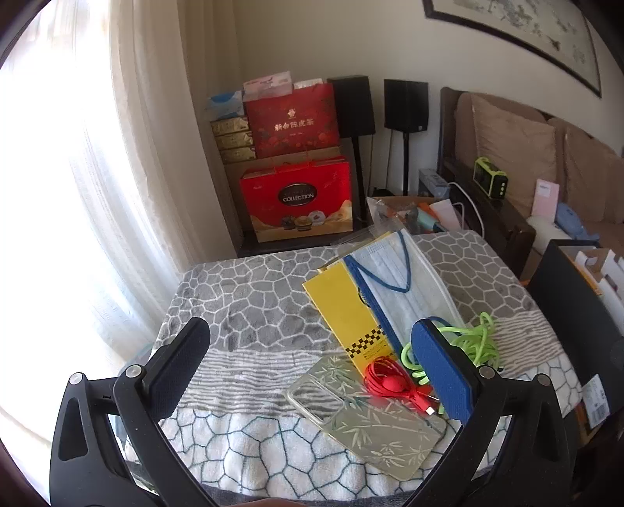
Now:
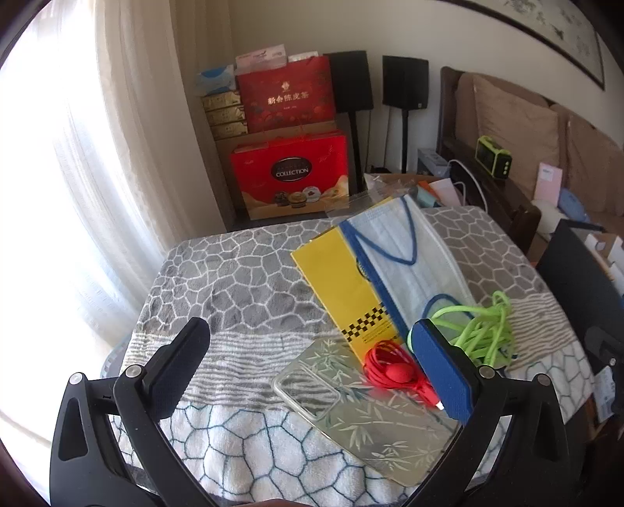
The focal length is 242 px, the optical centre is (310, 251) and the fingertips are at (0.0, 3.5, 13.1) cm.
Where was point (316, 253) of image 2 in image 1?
[323, 281]
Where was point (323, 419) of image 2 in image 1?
[329, 423]
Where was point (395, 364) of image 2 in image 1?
[391, 377]
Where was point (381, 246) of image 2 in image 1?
[379, 276]
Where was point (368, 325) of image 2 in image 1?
[368, 344]
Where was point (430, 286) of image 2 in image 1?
[422, 309]
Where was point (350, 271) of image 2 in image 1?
[352, 298]
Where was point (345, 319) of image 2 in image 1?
[348, 339]
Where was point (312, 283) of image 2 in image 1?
[319, 306]
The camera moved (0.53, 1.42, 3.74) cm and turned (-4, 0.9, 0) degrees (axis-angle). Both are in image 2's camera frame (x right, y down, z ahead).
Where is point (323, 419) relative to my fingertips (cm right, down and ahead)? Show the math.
Match in image 1: (329, 423)
Lens distortion: too large to triangulate
Depth by eye ≈ 16.5 cm
Right of the camera ≈ 1.1 cm
Down from the camera ≈ 14.0 cm
Offset = (right, down, depth) - fingertips = (1.1, 14.0, 16.5) - (0.0, 3.5, 13.1) = (1.1, 10.5, 3.4) cm
Would the fingertips close on that exact spot? no
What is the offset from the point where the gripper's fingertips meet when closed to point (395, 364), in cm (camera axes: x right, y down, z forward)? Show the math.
Match in image 1: (391, 377)
Lens distortion: too large to triangulate
Depth by eye ≈ 16.9 cm
Right of the camera ≈ 6.8 cm
Down from the camera ≈ 9.1 cm
Offset = (right, down, depth) - fingertips = (6.8, 9.1, 16.9) - (0.0, 3.5, 13.1) = (6.8, 5.6, 3.8) cm
Would the fingertips close on that exact spot? no
